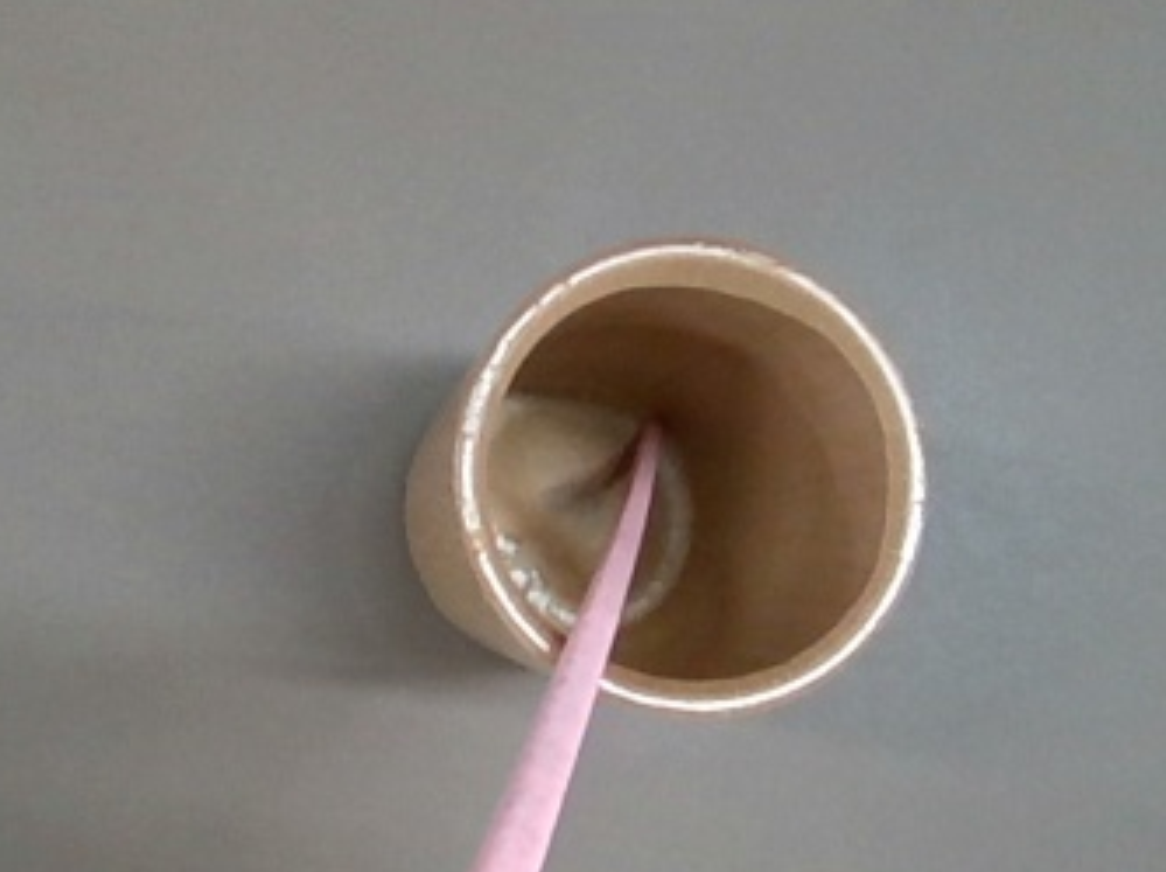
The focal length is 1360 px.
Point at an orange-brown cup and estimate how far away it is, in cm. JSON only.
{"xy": [789, 502], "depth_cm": 26.1}
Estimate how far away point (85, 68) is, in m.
0.334
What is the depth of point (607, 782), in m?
0.341
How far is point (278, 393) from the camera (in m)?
0.336
